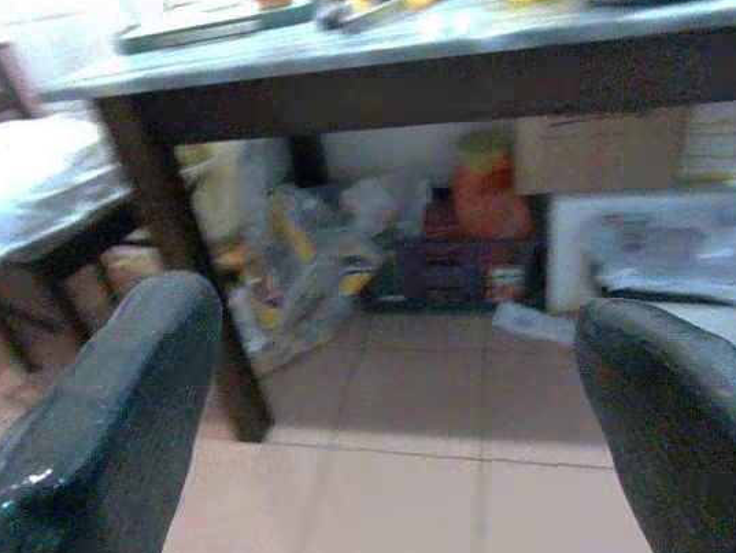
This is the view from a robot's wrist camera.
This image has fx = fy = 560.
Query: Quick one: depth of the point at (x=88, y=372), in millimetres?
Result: 67 millimetres
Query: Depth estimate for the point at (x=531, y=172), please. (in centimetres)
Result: 108.4 centimetres
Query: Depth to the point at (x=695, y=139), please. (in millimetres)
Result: 1025 millimetres
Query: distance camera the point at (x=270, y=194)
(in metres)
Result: 1.135 metres
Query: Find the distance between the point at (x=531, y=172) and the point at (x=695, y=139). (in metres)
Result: 0.296 metres
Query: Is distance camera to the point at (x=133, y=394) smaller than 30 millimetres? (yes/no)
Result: no
